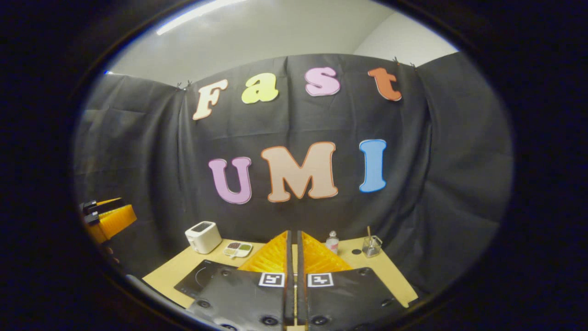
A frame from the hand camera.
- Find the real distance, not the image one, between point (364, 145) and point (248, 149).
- Taking depth into account, point (364, 145) and point (248, 149) are 60.7 centimetres apart.
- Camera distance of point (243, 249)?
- The camera is separated from point (243, 249) by 69.7 centimetres.
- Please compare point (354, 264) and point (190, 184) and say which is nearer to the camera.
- Of point (354, 264) and point (190, 184), the camera is closer to point (354, 264).
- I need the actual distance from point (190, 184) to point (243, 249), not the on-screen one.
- The distance of point (190, 184) from point (243, 249) is about 58.1 centimetres.
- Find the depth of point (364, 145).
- From the viewpoint of this photo, point (364, 145) is 68.2 centimetres away.
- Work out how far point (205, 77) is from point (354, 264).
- Going straight from point (205, 77) to point (354, 264) covers 166.7 centimetres.
